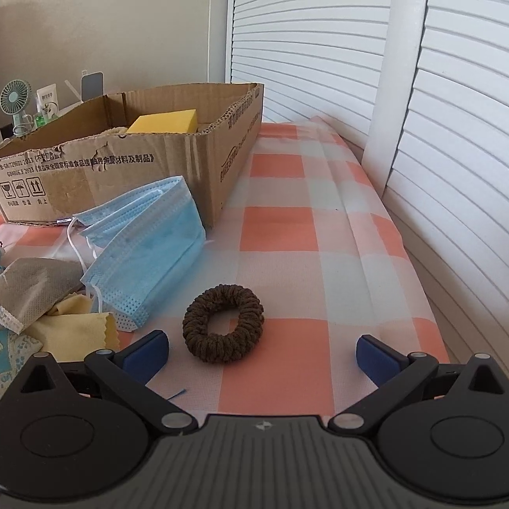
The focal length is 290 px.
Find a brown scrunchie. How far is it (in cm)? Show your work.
Pixel: (211, 347)
Opposite edges: (183, 323), (262, 323)
Span in the image = 262 − 183 = 79 px
True span ≈ 4.1 cm
Distance = focal length × true span / span in the image = 290 × 4.1 / 79 = 15.1 cm
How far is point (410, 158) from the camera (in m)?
0.275
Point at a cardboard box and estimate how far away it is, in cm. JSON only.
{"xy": [65, 168], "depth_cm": 17.8}
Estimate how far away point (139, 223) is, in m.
0.158
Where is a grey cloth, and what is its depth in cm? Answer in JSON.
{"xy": [26, 290], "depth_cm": 13.0}
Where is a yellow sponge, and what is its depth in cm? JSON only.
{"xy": [183, 121], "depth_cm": 26.4}
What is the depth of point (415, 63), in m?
0.214
